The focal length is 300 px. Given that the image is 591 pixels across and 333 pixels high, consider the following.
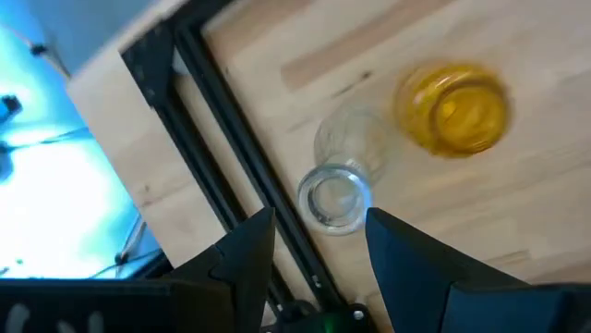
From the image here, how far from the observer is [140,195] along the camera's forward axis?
1.165ft

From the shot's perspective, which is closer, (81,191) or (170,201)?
(170,201)

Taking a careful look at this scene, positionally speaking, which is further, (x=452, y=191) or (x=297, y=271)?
(x=297, y=271)

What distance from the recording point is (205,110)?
0.30 m

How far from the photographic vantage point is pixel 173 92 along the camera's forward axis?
0.29 m

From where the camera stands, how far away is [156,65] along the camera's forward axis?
279mm

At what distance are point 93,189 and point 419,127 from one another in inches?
69.50

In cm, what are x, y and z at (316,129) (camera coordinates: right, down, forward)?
(1.7, -3.7, 27.6)

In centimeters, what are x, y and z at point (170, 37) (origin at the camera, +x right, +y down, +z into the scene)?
(-11.5, -11.9, 26.9)

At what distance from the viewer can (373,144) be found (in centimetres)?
26.6

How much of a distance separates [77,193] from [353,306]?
1768mm

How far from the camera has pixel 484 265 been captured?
65 mm

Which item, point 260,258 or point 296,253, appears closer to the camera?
point 260,258

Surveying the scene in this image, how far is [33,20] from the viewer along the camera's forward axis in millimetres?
1406

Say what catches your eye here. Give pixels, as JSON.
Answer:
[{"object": "clear vase", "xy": [341, 181]}]

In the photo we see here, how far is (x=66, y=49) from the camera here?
140.2 centimetres

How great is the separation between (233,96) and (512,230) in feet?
0.91

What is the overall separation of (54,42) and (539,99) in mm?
1868
